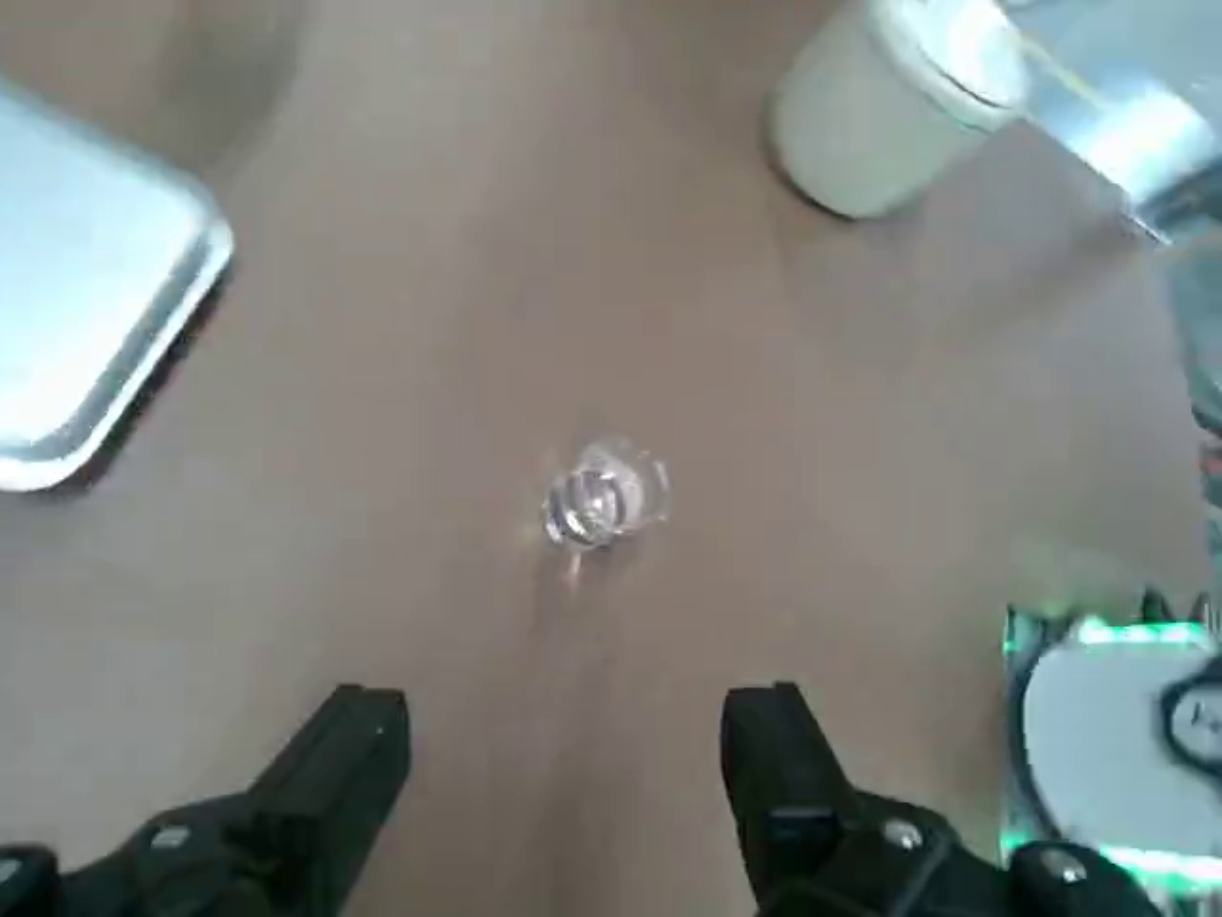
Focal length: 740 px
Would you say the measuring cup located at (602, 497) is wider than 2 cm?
yes
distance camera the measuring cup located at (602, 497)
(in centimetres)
42.2 cm.
